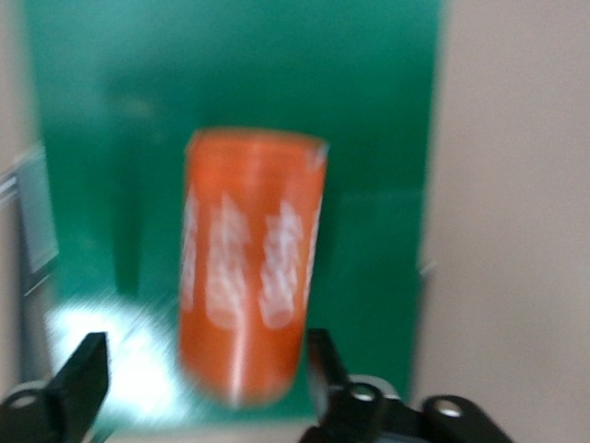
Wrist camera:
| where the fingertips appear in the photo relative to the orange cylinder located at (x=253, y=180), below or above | Below. |
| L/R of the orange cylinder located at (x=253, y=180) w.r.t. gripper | Right. |
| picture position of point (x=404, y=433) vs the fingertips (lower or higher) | Lower. |
